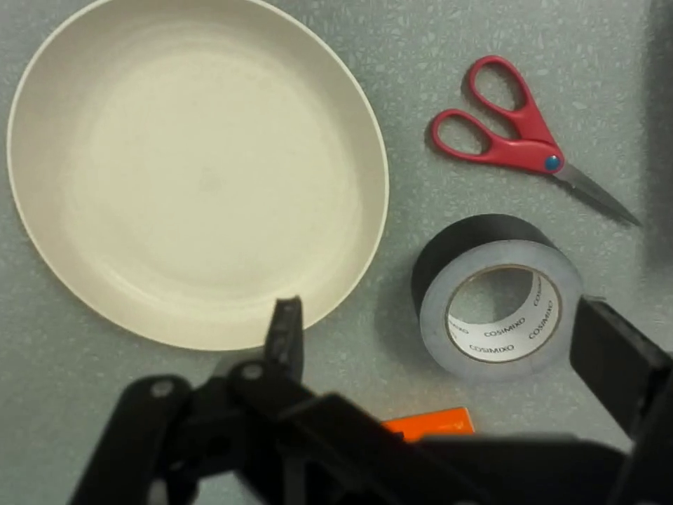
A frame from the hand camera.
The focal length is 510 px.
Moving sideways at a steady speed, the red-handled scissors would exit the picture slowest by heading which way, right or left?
Left
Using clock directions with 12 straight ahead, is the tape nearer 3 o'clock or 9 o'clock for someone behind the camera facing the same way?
3 o'clock
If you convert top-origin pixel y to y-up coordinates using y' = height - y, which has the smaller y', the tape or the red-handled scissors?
The tape
